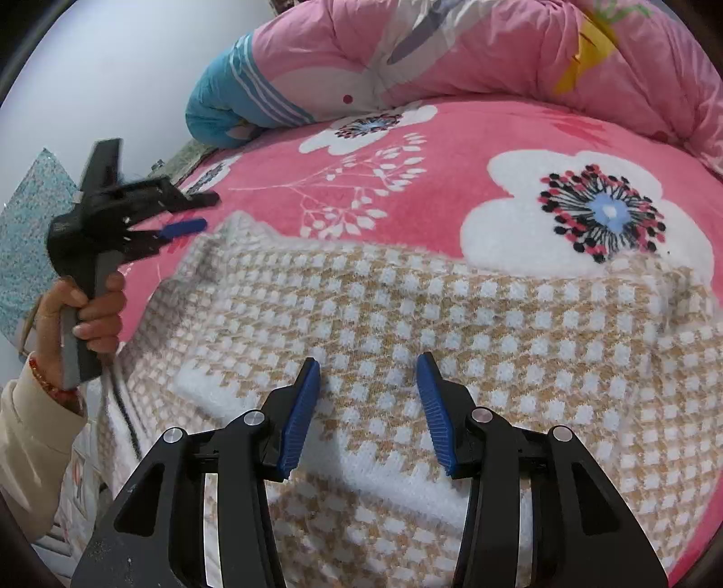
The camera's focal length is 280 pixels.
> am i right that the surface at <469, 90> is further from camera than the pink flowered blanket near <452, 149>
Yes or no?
yes
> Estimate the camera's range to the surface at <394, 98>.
41.8 centimeters.
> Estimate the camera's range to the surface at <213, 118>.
Depth: 53.6 centimeters.
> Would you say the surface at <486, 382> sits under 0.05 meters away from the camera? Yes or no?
no
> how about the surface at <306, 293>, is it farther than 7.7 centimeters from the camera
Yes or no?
yes
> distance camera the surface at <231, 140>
62.0 centimeters from the camera.
